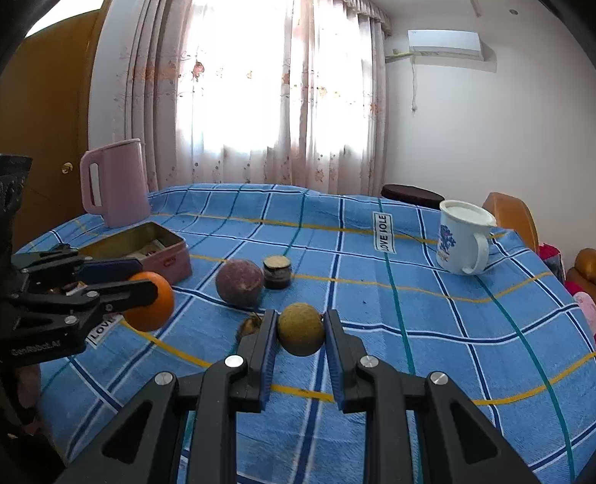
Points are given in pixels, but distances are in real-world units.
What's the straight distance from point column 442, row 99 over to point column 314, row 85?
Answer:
140 centimetres
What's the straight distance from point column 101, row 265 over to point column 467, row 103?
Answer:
269 centimetres
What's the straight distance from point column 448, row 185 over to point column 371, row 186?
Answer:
83 centimetres
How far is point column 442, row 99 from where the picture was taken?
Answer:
172 centimetres
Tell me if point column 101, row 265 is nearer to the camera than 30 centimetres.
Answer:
Yes
